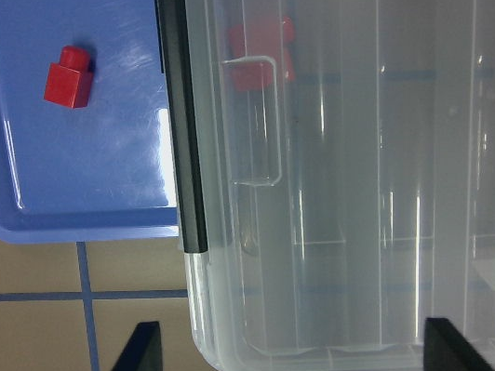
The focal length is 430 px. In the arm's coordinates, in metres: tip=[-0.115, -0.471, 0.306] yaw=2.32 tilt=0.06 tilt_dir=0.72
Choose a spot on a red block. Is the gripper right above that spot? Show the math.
Red block: at (69, 77)
Where the gripper would land: (270, 182)
Error right in the image ≈ -0.188 m
Error up in the image ≈ 0.109 m
Image right, in the arm's axes = (cos(yaw), sin(yaw)) = (cos(2.32), sin(2.32)) = (-0.681, 0.732)
Image up, in the arm's axes = (-sin(yaw), cos(yaw)) = (-0.732, -0.681)
Move = error right × image right + error up × image up = -0.188 × (-0.681, 0.732) + 0.109 × (-0.732, -0.681) = (0.048, -0.212) m
Goal = tip + move = (-0.115, -0.471) + (0.048, -0.212) = (-0.067, -0.683) m
Distance to move = √(0.048² + (-0.212)²) = 0.217 m
Lined up (within 0.02 m)? 0.217 ≥ 0.02, so no
